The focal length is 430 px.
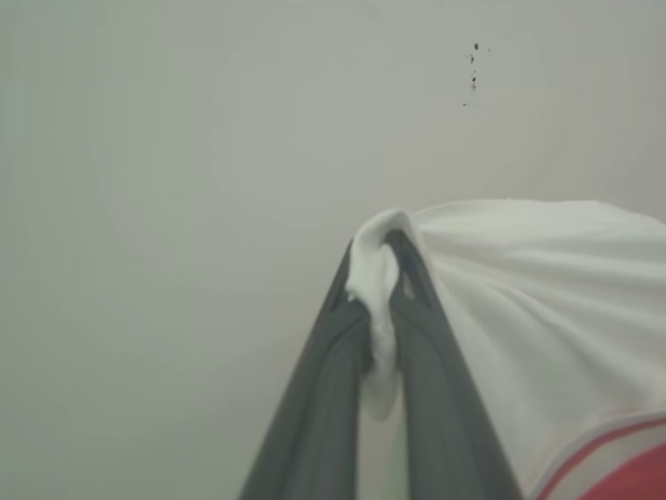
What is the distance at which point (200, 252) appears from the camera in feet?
1.23

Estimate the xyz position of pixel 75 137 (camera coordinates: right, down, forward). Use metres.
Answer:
(-0.211, -0.093, 0.371)

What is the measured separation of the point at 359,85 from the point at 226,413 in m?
0.31

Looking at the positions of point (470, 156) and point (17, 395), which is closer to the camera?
point (470, 156)

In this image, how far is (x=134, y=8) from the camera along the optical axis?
35.4 cm

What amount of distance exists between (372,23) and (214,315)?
11.16 inches

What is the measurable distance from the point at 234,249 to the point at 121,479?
0.778 feet

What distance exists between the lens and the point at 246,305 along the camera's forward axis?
1.249 ft

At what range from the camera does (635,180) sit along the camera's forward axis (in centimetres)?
35.8

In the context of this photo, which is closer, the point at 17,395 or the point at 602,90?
the point at 602,90

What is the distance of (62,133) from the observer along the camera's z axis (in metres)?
0.37

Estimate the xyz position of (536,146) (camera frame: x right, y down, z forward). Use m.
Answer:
(0.182, -0.093, 0.356)

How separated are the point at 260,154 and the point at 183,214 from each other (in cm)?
8.1

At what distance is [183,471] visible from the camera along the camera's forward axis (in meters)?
0.42

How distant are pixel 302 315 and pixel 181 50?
9.60 inches

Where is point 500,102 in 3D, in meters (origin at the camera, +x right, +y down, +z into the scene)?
(0.148, -0.131, 0.353)

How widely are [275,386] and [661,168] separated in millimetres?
406

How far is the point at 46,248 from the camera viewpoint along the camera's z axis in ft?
1.25

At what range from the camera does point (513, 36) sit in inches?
13.51

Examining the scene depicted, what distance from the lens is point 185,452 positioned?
411mm
